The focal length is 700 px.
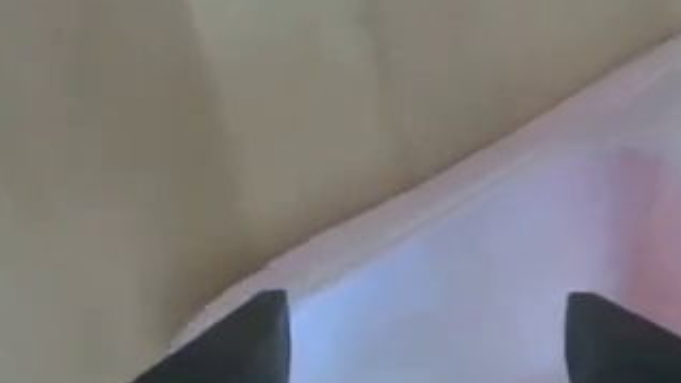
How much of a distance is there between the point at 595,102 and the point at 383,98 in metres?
0.062

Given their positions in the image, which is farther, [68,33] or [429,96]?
[429,96]

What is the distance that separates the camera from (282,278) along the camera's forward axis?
7.38 inches

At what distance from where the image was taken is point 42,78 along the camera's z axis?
0.594 feet

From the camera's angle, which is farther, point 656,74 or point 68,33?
point 656,74

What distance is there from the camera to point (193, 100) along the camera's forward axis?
19.0cm

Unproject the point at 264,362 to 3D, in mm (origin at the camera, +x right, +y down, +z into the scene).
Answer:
(-9, 20, 83)

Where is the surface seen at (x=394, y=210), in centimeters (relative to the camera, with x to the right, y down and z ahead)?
(1.5, 0.5, 19.2)

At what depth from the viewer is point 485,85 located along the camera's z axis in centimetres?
20.9

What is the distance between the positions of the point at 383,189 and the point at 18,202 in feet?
0.326

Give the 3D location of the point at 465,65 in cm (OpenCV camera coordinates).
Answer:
(3.7, -3.7, 20.6)

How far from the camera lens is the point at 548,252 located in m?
0.197

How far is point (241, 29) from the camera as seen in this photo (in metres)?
0.188

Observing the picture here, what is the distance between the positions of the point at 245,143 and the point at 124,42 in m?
0.040

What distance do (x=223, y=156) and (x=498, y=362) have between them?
0.323 feet

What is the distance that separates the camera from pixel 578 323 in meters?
0.103

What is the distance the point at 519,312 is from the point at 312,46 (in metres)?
0.095

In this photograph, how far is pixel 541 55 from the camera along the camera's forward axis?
21.1cm

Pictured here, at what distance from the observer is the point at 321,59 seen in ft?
0.640
